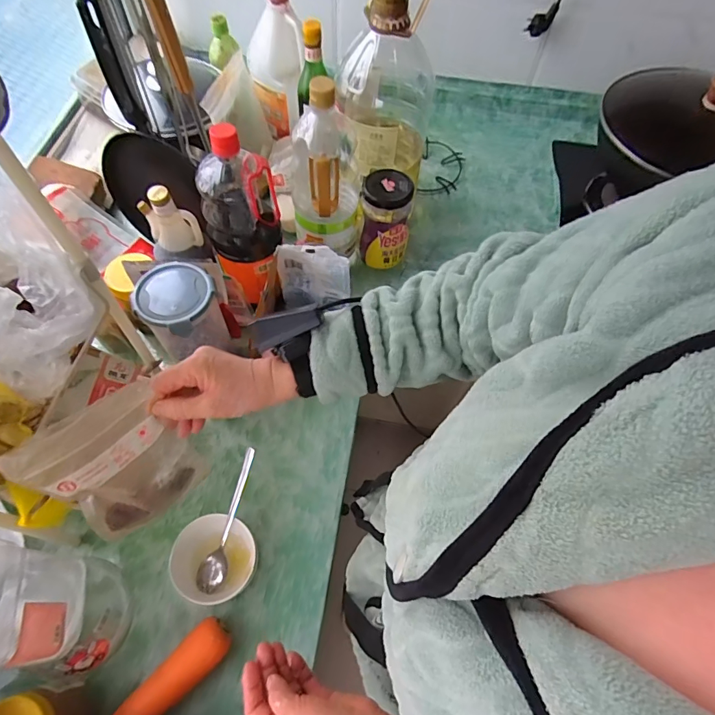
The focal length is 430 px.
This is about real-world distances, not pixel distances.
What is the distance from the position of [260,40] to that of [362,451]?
110.4 centimetres

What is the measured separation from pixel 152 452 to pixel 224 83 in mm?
693

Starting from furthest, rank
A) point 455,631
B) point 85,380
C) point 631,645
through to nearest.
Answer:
point 85,380
point 455,631
point 631,645

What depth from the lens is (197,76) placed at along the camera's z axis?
2.891 feet

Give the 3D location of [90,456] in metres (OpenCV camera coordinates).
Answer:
(-0.246, 0.093, 0.377)

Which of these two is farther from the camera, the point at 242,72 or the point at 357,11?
the point at 357,11

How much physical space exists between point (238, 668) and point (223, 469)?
0.260 metres

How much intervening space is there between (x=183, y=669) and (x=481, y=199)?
3.165ft

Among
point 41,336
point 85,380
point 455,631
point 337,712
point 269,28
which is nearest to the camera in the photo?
point 455,631

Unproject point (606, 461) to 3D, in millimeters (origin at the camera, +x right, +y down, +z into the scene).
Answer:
(81, 35, 138)

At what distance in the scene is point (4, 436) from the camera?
40.3cm

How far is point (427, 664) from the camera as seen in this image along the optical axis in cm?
21.1

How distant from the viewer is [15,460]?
13.53 inches

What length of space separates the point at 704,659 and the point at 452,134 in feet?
3.709

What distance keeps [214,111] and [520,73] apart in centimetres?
71.4

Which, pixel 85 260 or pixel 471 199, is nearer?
pixel 85 260

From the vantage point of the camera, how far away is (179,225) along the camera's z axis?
63.5 cm

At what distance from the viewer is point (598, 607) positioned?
16.1 centimetres

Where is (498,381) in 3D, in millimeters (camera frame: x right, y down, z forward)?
(88, 18, 270)

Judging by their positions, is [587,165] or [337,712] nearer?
[337,712]

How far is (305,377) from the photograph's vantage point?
0.418 m

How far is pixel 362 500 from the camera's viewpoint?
590 millimetres

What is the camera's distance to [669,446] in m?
0.127
